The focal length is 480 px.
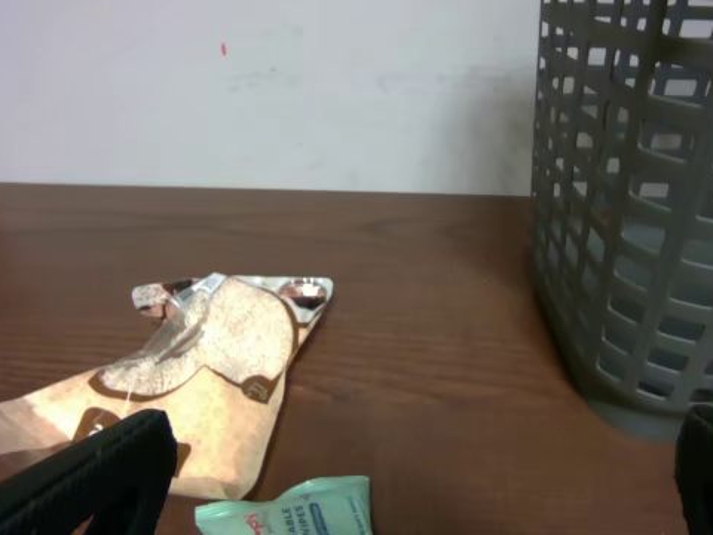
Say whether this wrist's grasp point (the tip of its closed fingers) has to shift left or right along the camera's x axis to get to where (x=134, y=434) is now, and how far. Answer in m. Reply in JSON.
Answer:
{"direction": "left", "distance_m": 0.048}

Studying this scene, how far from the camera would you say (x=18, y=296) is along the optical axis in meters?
0.45

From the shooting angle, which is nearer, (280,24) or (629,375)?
(629,375)

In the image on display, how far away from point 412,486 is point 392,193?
0.41 meters

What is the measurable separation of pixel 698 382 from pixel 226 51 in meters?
0.54

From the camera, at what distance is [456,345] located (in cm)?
36.7

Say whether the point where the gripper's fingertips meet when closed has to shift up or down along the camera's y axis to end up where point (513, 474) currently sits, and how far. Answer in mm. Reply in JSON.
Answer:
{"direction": "down", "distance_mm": 86}

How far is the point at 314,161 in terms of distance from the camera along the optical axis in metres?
0.60

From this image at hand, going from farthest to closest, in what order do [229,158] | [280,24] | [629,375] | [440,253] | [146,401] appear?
[229,158] → [280,24] → [440,253] → [146,401] → [629,375]

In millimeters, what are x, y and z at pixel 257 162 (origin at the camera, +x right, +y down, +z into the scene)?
(-121, -131, 615)

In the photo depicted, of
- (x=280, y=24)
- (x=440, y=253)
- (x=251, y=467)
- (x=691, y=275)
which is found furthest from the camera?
(x=280, y=24)

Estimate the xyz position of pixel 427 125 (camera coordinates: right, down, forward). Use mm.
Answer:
(84, -167, 562)

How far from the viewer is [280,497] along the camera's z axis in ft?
0.81

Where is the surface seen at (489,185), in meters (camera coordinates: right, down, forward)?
(0.168, -0.104, 0.593)

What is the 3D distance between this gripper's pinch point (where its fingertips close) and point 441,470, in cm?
20.4

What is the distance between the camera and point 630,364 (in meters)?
0.25

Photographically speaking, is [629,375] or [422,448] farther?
[422,448]

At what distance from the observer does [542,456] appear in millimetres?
279

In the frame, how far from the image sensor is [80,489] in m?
0.08

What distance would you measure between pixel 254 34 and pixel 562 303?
1.404 feet

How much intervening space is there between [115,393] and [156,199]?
36.8 centimetres

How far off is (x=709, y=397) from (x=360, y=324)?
0.24 metres

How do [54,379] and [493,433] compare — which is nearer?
[493,433]

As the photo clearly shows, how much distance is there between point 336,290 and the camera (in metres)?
0.44

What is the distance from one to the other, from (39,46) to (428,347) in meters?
0.55

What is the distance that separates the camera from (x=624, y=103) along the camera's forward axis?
0.21m

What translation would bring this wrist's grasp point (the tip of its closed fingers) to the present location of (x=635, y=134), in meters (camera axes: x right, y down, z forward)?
(0.114, -0.093, 0.106)
